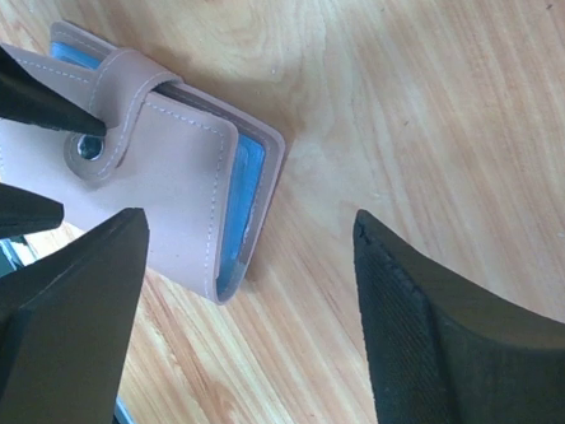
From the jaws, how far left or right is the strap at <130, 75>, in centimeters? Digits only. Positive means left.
3.9
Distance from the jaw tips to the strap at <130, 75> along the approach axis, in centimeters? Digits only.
5.3
